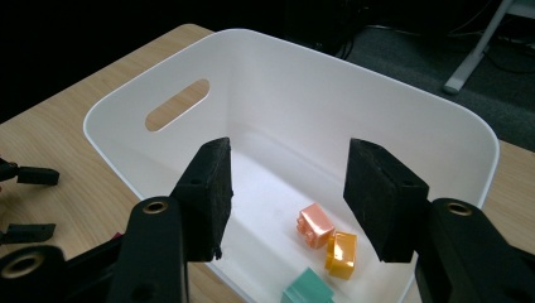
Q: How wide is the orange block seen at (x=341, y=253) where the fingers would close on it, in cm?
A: ~2.3 centimetres
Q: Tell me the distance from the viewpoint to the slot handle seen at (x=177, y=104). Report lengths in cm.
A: ~44.5 centimetres
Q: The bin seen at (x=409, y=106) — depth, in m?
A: ~0.209 metres
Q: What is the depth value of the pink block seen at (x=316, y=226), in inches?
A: ~10.1 inches
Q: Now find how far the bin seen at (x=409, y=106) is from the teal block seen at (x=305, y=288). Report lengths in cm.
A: ~16.6 centimetres
